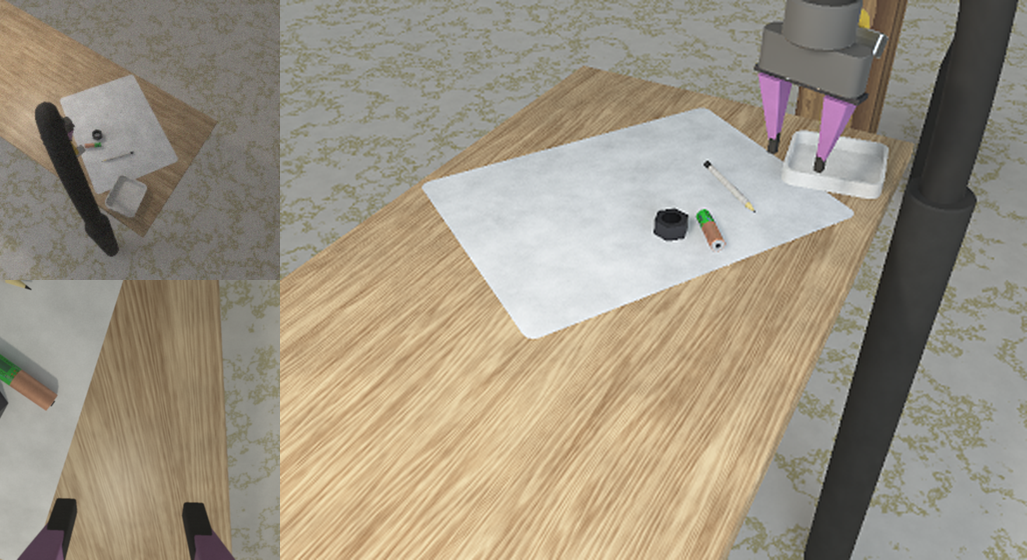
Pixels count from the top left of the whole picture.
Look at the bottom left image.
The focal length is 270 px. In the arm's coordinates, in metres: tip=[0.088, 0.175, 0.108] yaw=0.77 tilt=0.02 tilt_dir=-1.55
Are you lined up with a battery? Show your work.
Battery: pixel (19, 380)
Going straight down, the gripper lands at: (134, 388)
Offset right in the image ≈ -0.100 m
Offset up in the image ≈ 0.010 m
Image right, in the arm's axes = (cos(yaw), sin(yaw)) = (cos(0.77), sin(0.77)) = (0.718, 0.696)
Image up, in the arm's axes = (-sin(yaw), cos(yaw)) = (-0.696, 0.718)
Move = offset right × image right + offset up × image up = -0.100 × (0.718, 0.696) + 0.010 × (-0.696, 0.718) = (-0.079, -0.062) m
New position = tip + move = (0.088, 0.175) + (-0.079, -0.062) = (0.009, 0.113) m
Length of the move = √((-0.079)² + (-0.062)²) = 0.100 m
Lined up (within 0.02 m)? 0.100 ≥ 0.02, so no
